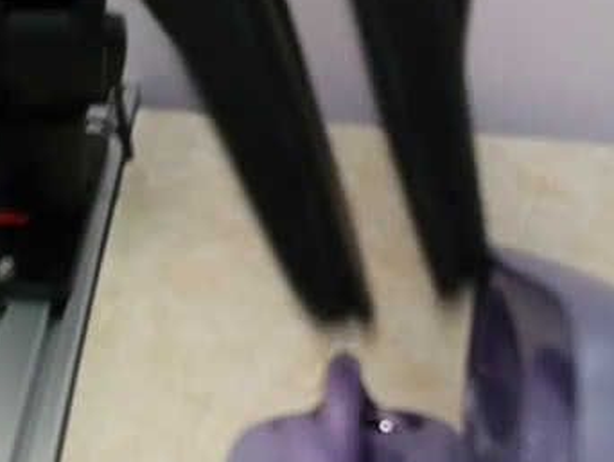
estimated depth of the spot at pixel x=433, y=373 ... 46 centimeters
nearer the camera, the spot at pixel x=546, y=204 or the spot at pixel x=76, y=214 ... The spot at pixel x=76, y=214
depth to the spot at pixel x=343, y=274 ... 9 centimeters
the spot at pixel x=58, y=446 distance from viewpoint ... 39 centimeters
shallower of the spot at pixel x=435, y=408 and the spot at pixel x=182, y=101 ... The spot at pixel x=435, y=408
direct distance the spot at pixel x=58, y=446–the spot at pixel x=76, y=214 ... 18 centimeters
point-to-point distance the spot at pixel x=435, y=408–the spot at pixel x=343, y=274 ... 37 centimeters
